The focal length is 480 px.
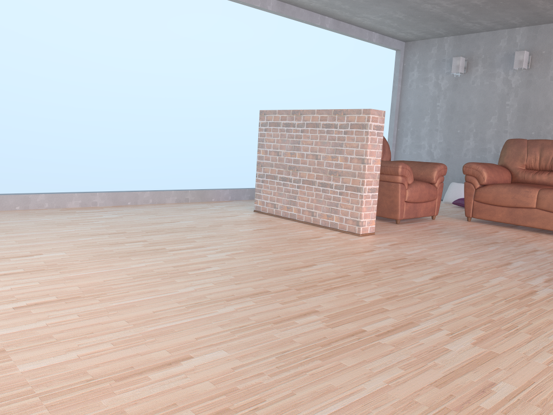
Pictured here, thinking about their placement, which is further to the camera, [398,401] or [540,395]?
[540,395]

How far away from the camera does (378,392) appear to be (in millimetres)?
1476

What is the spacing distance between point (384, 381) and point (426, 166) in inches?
159

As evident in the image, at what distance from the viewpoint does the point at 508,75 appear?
260 inches

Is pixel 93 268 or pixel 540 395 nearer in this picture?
pixel 540 395

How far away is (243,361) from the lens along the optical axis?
5.34 ft

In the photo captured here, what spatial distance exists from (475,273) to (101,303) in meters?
2.23

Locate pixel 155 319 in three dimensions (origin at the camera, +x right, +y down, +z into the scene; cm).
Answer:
(-49, 45, 195)

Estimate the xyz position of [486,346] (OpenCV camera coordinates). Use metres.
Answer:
(0.83, 0.55, 1.88)

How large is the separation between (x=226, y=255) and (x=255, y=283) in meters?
0.61

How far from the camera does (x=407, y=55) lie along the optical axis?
305 inches

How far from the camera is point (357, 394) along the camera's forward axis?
145 centimetres

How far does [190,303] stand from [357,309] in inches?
30.1

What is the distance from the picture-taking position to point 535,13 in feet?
19.0

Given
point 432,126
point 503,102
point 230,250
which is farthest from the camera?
point 432,126

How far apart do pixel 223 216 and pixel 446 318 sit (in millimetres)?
2780

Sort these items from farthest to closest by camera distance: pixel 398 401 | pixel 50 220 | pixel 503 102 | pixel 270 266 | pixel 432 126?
pixel 432 126
pixel 503 102
pixel 50 220
pixel 270 266
pixel 398 401

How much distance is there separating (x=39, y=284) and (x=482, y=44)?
21.9ft

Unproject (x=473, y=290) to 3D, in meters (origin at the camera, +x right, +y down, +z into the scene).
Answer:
(1.08, 0.46, 2.63)

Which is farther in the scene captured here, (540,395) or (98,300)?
(98,300)

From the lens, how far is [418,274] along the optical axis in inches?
115

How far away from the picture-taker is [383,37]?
24.2 feet

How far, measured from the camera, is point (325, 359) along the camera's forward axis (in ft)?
5.52
